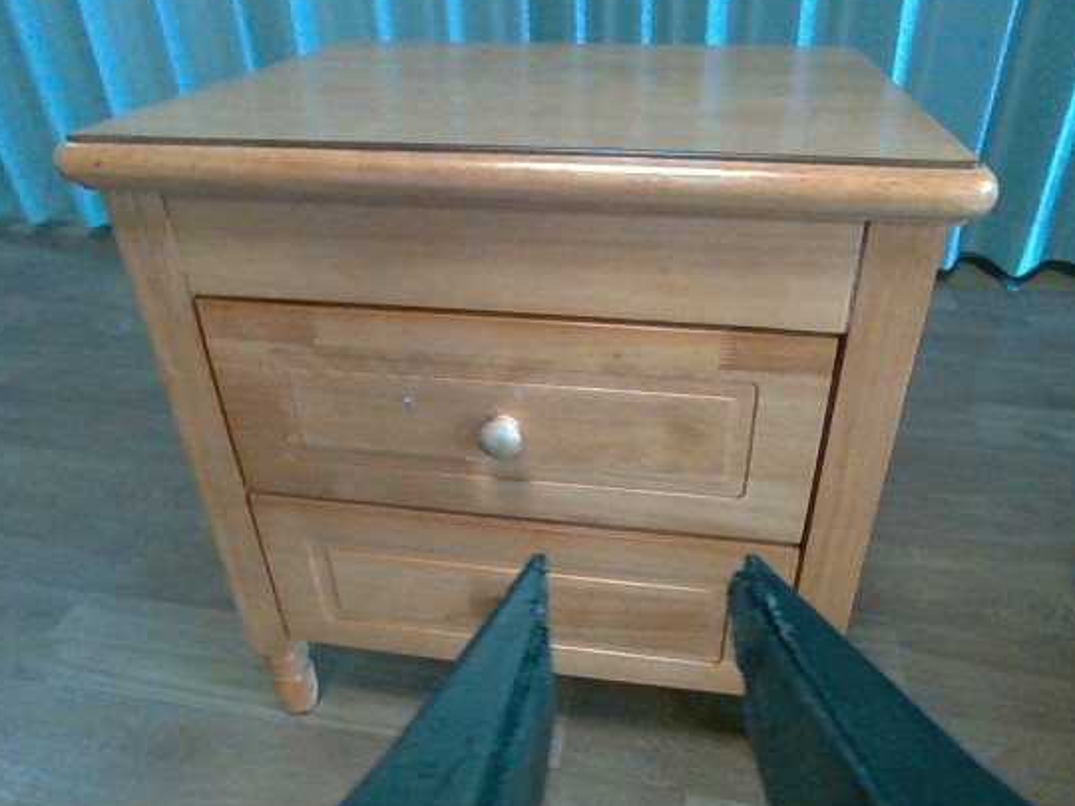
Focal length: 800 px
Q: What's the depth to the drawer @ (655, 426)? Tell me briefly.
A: About 46.6 cm from the camera.
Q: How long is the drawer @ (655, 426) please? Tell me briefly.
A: Around 37.1 cm, longest side.
